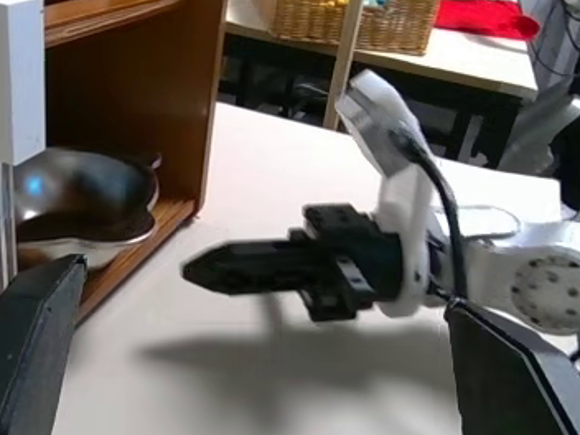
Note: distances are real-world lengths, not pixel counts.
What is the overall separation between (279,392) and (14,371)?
0.279 meters

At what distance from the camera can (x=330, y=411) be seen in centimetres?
33.2

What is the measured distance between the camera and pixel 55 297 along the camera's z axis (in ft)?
0.285

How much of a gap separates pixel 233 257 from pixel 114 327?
0.081 metres

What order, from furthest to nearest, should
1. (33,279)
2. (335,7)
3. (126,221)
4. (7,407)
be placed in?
(335,7) > (126,221) > (33,279) > (7,407)

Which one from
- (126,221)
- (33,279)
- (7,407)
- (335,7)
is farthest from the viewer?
(335,7)

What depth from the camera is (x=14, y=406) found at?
6.7 centimetres

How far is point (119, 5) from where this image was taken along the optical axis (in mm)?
309

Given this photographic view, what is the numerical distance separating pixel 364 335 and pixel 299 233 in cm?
7.5

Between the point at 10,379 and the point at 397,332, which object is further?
the point at 397,332

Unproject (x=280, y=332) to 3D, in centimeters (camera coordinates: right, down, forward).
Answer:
(-0.6, 6.7, 38.0)

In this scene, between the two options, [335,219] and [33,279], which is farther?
[335,219]

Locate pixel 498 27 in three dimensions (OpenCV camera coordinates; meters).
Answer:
(0.391, -0.359, 1.282)

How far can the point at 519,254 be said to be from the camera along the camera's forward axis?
35.1 cm

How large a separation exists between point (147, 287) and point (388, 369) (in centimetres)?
15.4

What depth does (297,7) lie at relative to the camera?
1017 millimetres

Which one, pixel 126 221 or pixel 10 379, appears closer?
pixel 10 379

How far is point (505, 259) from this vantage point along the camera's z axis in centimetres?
35.4

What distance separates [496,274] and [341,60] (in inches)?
23.87

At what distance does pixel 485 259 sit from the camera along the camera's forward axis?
14.04 inches

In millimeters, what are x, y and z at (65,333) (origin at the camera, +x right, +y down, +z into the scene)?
(-34, 18, 96)

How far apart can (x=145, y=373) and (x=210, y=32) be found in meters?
0.210

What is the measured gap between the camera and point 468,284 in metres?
0.361
